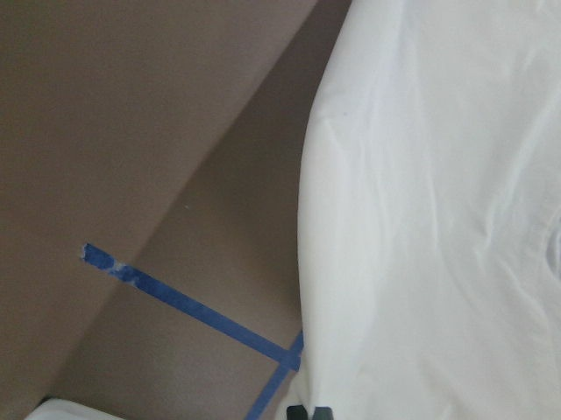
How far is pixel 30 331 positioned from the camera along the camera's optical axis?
0.229m

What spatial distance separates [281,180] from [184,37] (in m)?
0.105

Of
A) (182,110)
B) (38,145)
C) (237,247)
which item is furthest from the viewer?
(237,247)

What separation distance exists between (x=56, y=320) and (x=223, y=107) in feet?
0.524

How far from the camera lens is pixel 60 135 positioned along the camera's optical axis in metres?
0.224

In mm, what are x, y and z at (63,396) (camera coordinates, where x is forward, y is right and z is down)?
(238, -128, 109)

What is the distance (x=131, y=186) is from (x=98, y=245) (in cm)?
3.9

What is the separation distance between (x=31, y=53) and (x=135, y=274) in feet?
0.437

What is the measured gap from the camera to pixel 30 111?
217mm

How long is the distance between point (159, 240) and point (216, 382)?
104 millimetres

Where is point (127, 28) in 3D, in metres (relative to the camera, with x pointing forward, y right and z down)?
(0.230, -0.087, -0.104)

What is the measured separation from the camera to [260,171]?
0.266 m

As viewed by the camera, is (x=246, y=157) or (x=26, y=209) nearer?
(x=26, y=209)

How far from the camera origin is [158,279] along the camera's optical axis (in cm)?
25.1

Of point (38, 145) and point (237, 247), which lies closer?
point (38, 145)

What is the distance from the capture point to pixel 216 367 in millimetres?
270

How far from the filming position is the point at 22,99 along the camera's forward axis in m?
0.215

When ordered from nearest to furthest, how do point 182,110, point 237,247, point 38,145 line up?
point 38,145 → point 182,110 → point 237,247

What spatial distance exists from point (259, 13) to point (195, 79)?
5.9 cm

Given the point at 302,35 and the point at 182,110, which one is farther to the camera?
the point at 302,35

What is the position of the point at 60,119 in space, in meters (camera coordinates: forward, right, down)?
(0.223, -0.121, -0.051)

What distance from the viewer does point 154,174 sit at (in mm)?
244

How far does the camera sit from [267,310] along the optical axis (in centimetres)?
27.8
